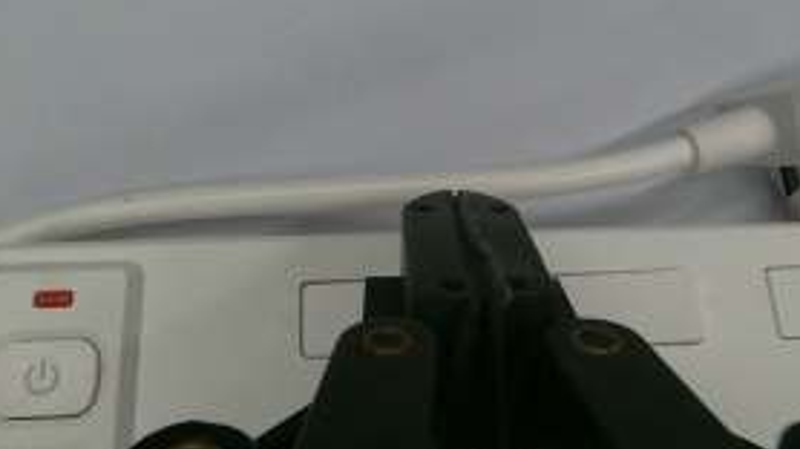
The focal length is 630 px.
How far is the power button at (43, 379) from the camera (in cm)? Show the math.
True size: about 1.3 cm
Endpoints: (43, 341), (43, 418)
Apparent size = 418 - 341 = 77 px
Distance = focal length * true size / apparent size = 630 * 1.3 / 77 = 10.6 cm
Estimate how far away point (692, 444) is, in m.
0.057
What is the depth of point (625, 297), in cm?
11.5
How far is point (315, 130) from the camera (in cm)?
15.0
